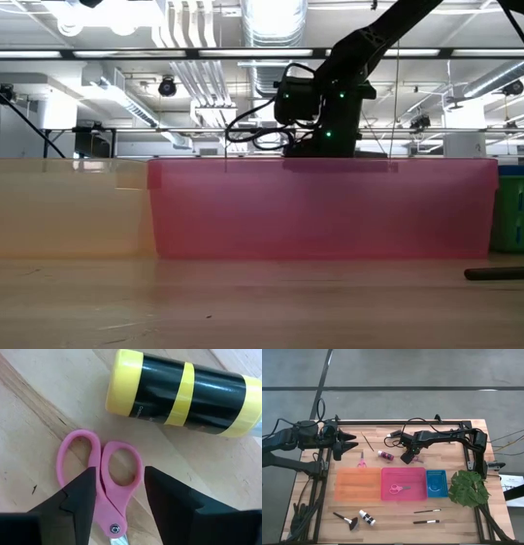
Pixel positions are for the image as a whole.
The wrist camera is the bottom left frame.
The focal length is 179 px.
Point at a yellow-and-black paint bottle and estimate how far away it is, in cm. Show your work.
Position in the image: (190, 395)
Edges: (191, 429), (205, 366)
Apparent size = √((205 − 191)² + (429 − 366)²) = 65 px
True size ≈ 3.2 cm
Depth = focal length × true size / apparent size = 179 × 3.2 / 65 = 8.8 cm
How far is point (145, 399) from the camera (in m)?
0.086
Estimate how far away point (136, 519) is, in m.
0.128
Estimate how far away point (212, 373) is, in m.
0.086
